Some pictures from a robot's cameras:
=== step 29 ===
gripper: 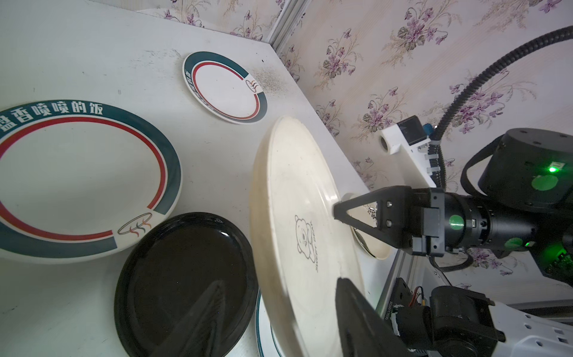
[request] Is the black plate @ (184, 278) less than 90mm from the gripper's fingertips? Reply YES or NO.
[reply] NO.
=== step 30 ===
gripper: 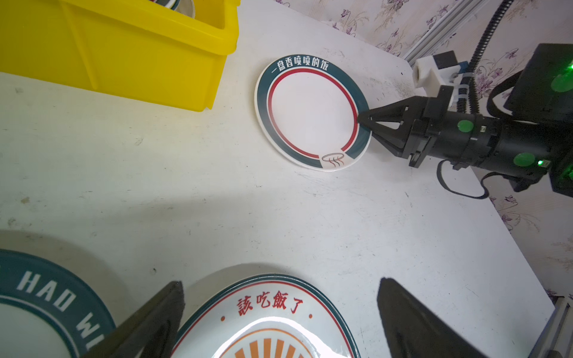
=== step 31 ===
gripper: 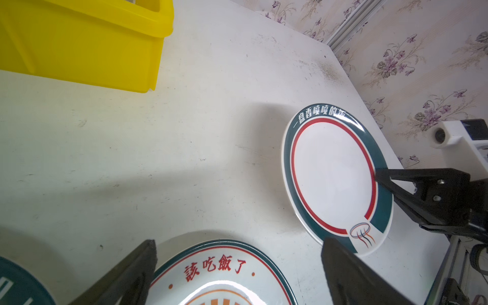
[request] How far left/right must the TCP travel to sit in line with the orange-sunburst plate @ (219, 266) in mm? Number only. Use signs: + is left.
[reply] 19
